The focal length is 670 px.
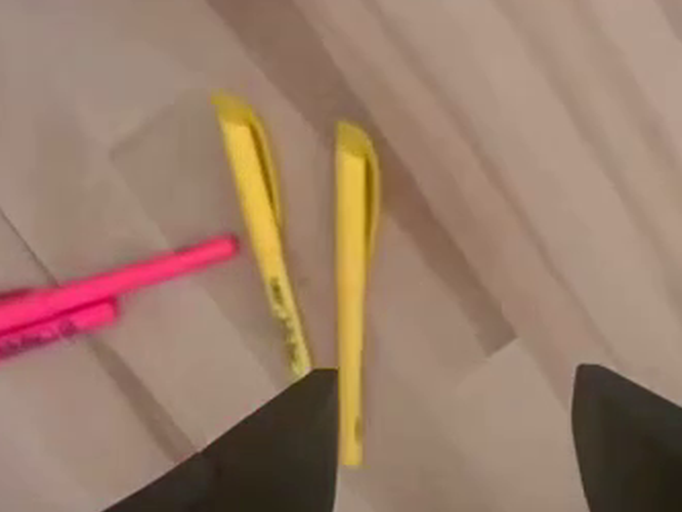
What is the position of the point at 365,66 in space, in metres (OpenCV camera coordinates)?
(0.010, -0.071, 0.254)

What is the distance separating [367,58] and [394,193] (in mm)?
52

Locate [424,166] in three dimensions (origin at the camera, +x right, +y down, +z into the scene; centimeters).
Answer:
(3.3, -3.4, 25.7)

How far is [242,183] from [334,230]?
3.9cm

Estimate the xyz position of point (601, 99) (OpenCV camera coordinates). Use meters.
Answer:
(0.100, -0.060, 0.249)

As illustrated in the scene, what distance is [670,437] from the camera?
0.07 m

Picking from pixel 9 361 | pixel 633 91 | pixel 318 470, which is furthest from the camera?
pixel 9 361

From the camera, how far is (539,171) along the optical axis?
254 mm

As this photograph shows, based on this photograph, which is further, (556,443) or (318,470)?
(556,443)

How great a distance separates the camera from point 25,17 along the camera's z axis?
259mm

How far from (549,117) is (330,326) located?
11.8 centimetres

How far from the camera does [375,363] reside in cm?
26.8

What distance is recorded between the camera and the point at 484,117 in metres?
0.25

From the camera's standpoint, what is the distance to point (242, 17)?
0.25m

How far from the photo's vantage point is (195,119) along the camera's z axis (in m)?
0.26

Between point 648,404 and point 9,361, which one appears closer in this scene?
point 648,404

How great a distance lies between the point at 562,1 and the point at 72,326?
0.737 feet

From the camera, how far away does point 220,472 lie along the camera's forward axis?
0.07 meters

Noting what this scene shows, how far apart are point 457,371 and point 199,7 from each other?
6.76 inches

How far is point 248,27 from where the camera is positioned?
10.02 inches

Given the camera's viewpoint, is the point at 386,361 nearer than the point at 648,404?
No

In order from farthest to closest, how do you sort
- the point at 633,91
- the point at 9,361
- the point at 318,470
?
the point at 9,361 > the point at 633,91 > the point at 318,470

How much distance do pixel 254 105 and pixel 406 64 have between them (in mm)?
59
